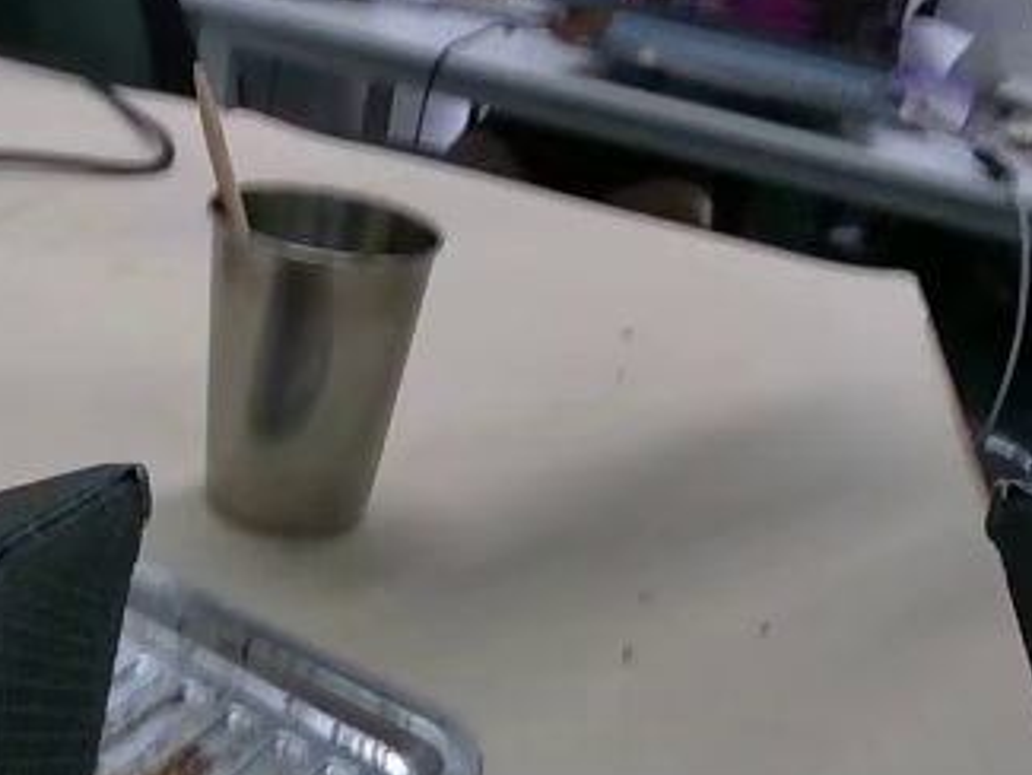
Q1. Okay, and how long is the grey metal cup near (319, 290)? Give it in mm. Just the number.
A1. 100

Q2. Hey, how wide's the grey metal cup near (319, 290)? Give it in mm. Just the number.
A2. 53

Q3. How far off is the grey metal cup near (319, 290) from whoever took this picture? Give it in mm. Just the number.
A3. 323

